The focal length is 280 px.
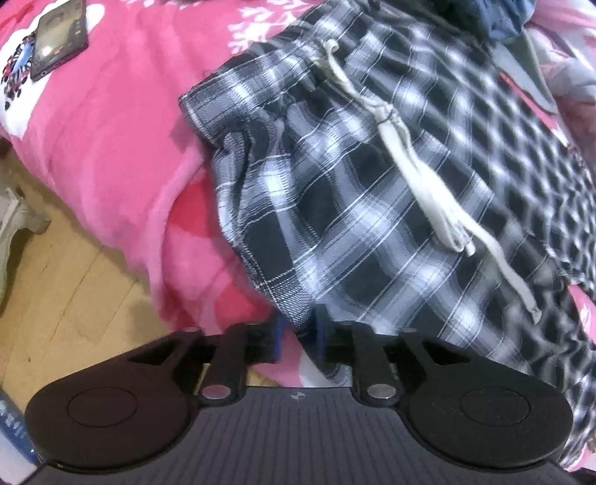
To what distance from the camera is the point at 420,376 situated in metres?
0.066

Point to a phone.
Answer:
(60, 37)

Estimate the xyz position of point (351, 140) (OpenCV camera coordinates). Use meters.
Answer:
(0.036, -0.074, 0.182)

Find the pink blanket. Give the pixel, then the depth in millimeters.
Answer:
[111, 130], 146 millimeters

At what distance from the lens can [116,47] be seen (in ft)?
0.483

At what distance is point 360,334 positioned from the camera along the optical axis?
3.71 inches

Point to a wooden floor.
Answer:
[56, 291]

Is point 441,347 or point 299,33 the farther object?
point 299,33

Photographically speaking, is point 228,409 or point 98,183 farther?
point 98,183

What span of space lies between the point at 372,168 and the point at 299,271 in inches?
3.63

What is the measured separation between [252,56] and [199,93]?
0.166ft

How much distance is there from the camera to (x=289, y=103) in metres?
0.178

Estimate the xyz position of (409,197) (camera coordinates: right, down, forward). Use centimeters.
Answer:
(7.8, -3.5, 18.5)

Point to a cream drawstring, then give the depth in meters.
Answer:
(417, 179), 0.184 meters

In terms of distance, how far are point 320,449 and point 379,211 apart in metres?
0.156

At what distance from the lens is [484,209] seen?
0.212m

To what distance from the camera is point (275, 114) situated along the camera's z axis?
16.9cm

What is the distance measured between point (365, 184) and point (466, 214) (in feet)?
0.324

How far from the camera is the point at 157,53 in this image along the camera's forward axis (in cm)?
15.7

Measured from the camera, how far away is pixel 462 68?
0.833 feet
